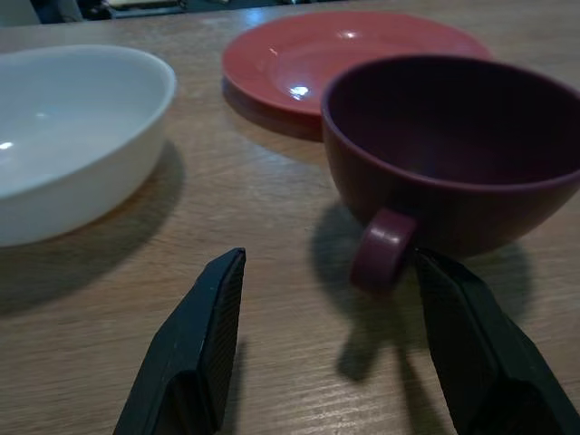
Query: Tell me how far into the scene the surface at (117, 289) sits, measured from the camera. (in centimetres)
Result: 15.4
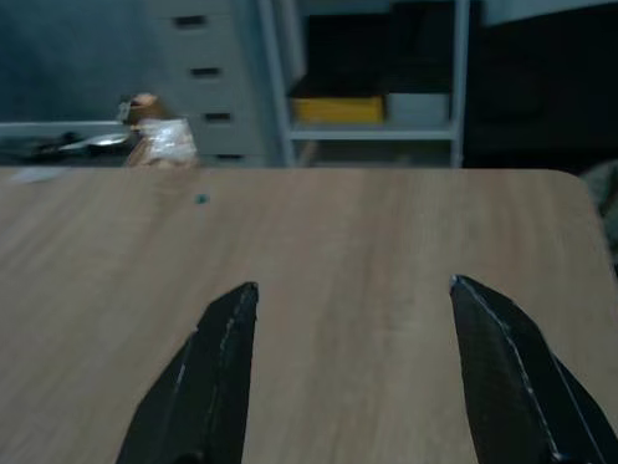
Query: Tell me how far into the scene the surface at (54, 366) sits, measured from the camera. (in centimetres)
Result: 35.9
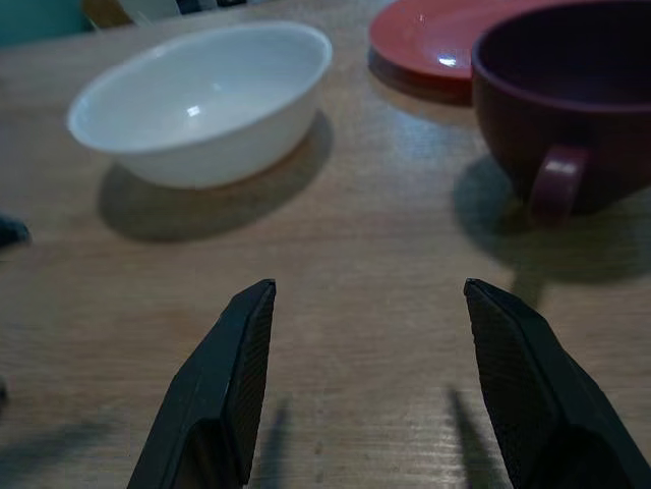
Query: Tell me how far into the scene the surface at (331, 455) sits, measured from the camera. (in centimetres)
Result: 13.2
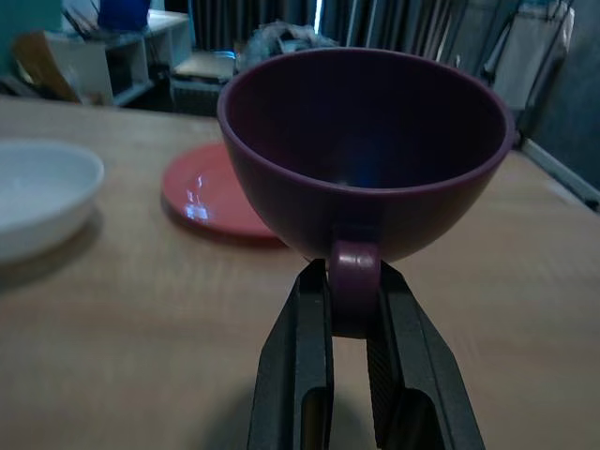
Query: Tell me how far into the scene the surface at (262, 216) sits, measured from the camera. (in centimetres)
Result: 11.6
